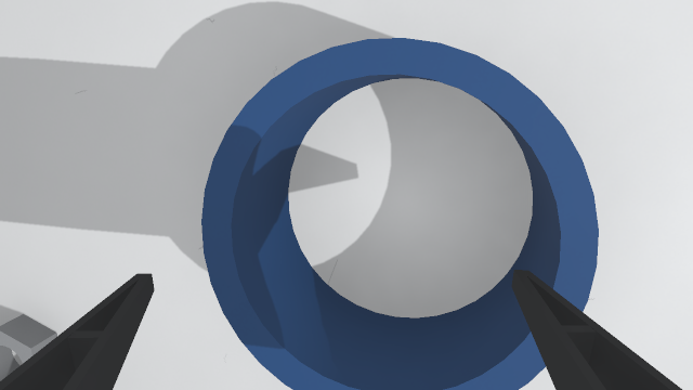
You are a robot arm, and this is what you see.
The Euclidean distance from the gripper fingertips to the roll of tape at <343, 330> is five centimetres.
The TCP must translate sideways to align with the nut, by eleven centimetres to the left.
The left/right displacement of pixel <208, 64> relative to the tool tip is four centimetres to the left.
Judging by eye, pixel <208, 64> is eighteen centimetres from the camera.
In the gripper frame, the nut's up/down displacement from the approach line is six centimetres down.
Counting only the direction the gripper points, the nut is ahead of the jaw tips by six centimetres.
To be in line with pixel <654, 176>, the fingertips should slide nine centimetres to the right.
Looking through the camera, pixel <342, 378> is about fourteen centimetres away.
